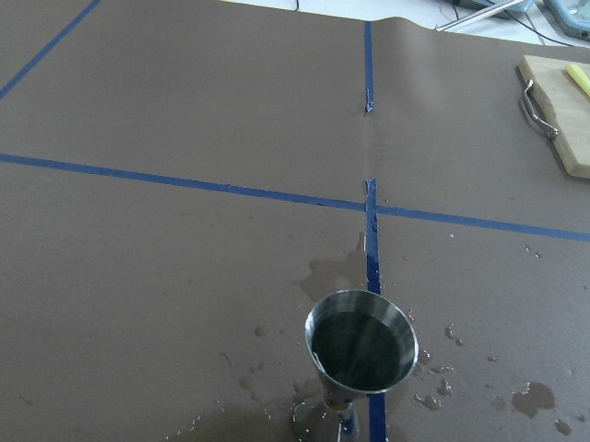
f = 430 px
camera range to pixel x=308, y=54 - 58 cm
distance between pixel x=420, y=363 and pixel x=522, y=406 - 7 cm
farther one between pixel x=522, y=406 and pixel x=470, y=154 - Pixel x=470, y=154
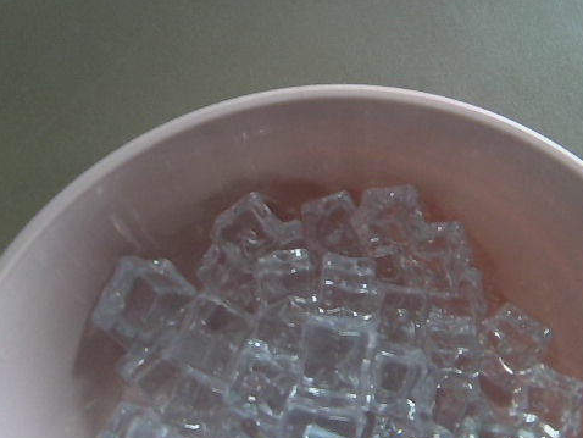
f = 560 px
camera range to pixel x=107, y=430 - 19 cm
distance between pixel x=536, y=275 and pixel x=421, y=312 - 4 cm
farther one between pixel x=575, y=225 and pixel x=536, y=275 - Pixel x=536, y=275
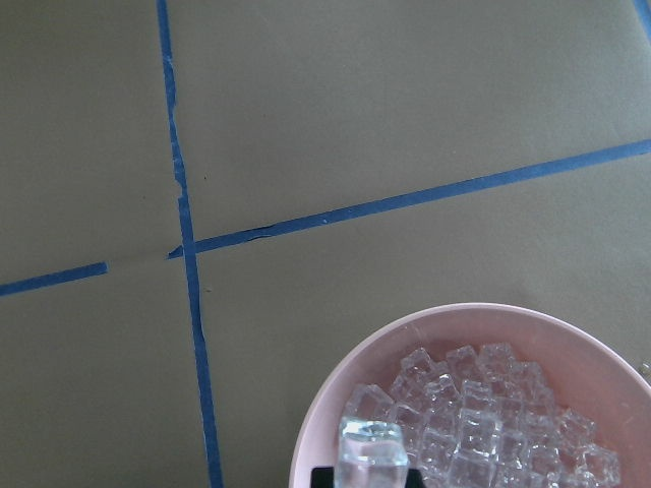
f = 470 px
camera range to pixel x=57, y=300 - 39 cm
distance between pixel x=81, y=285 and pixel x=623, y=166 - 44 cm
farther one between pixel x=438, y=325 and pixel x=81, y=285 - Pixel x=81, y=285
